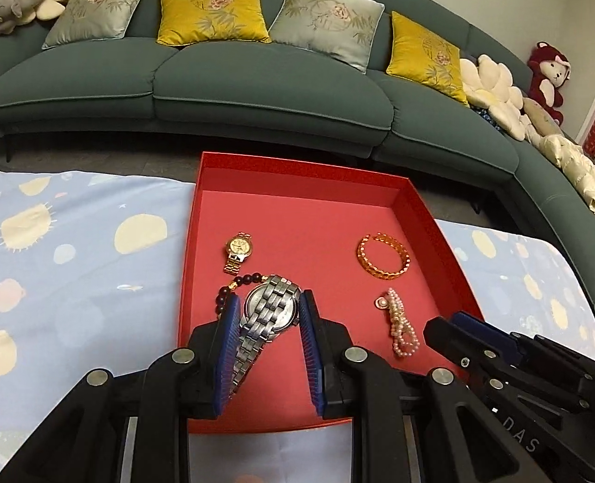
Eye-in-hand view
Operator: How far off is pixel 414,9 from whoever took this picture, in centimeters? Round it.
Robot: around 101 cm
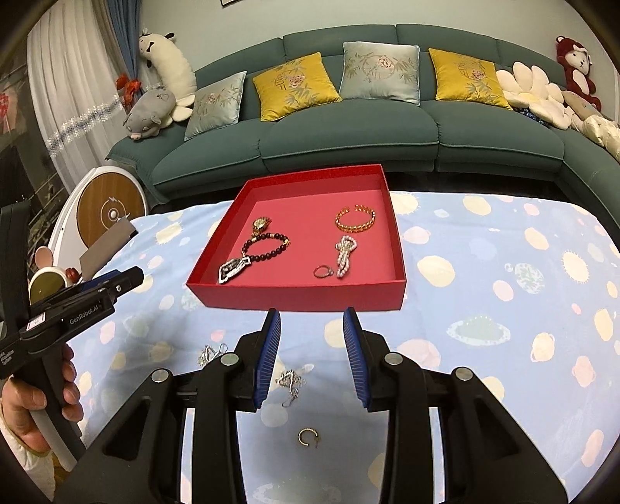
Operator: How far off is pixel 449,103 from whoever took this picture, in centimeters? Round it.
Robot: around 80 cm
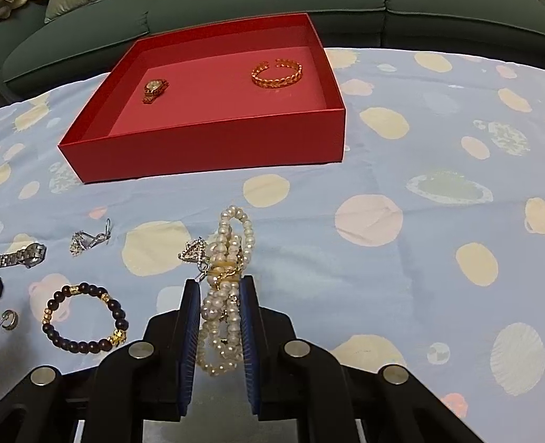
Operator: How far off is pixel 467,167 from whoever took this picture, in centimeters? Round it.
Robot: around 24 cm
